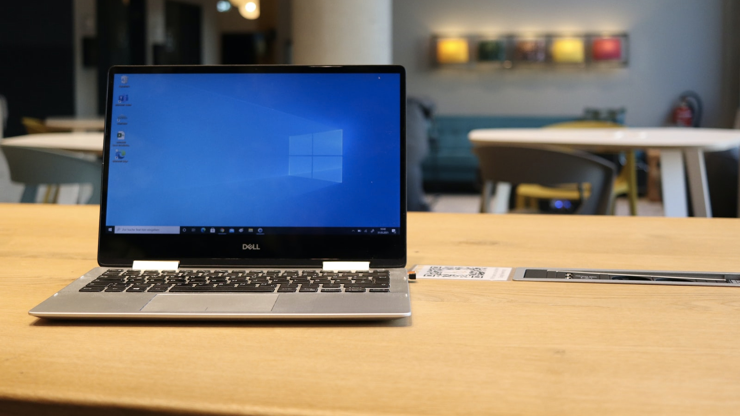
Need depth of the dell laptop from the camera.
96.9cm.
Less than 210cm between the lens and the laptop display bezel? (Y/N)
Y.
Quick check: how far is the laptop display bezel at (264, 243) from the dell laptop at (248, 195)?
4.8cm.
